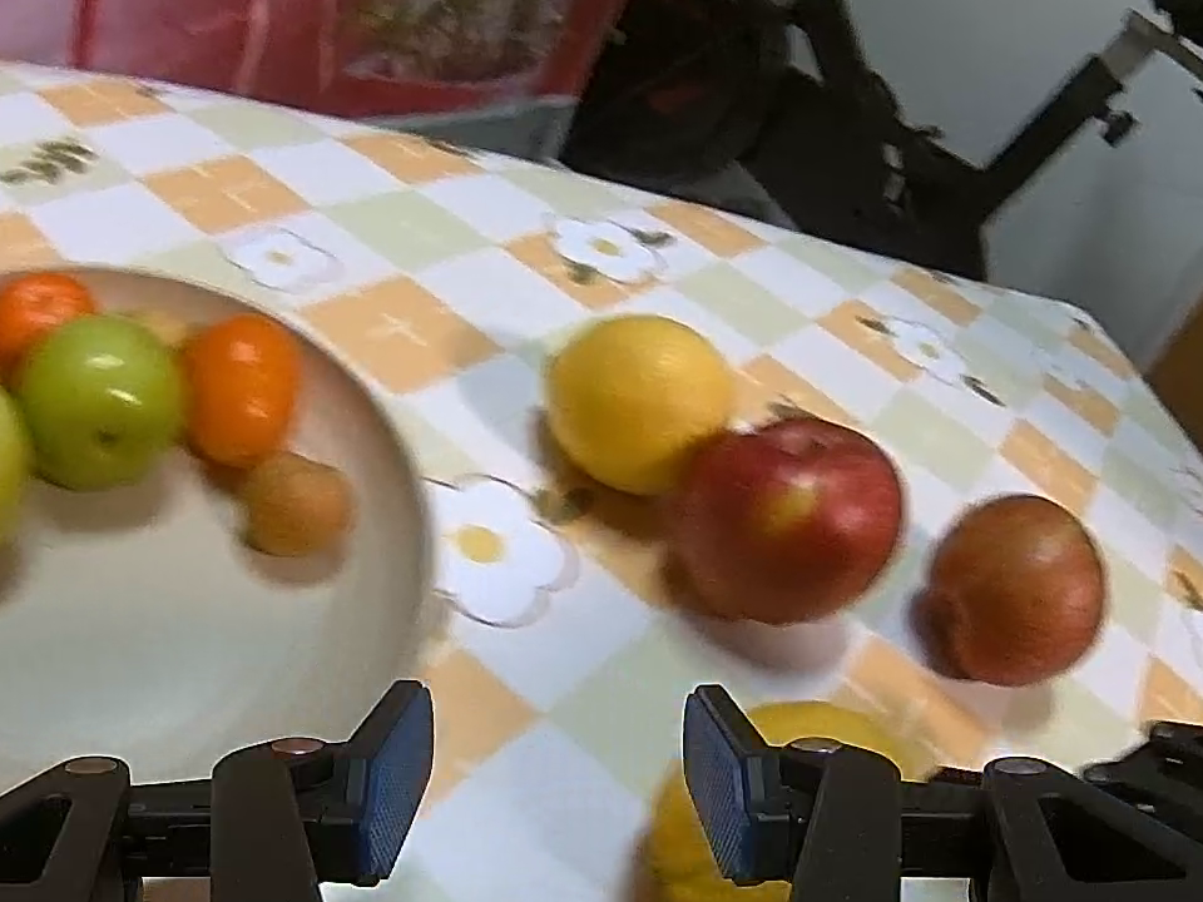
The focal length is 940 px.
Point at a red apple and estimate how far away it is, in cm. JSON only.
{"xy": [783, 515], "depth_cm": 24.6}
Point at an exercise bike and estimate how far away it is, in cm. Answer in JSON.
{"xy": [699, 85], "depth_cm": 130.1}
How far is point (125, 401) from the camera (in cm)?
21.2
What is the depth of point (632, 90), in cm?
136.0
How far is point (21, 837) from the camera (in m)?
0.080
